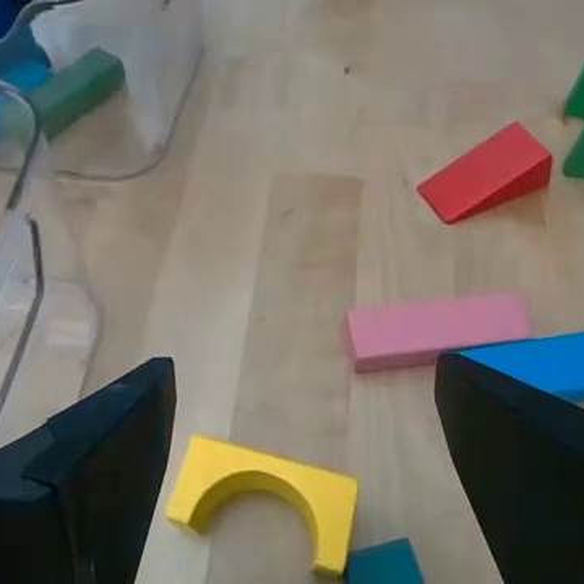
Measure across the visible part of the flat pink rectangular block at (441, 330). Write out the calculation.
Physical span ≈ 7.6 cm
Opposite edges: (347, 342), (528, 320)
Span in the image = √((528 - 347)² + (342 - 320)²) = 182 px
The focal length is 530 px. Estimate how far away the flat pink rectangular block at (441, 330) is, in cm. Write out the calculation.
Distance = focal length · physical span / span in the image = 530 · 7.6 / 182 = 22.1 cm
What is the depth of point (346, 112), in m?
0.307
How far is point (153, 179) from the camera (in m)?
0.286
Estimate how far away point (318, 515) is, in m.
0.167
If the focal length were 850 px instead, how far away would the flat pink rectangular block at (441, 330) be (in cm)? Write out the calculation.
Distance = focal length · physical span / span in the image = 850 · 7.6 / 182 = 35.5 cm
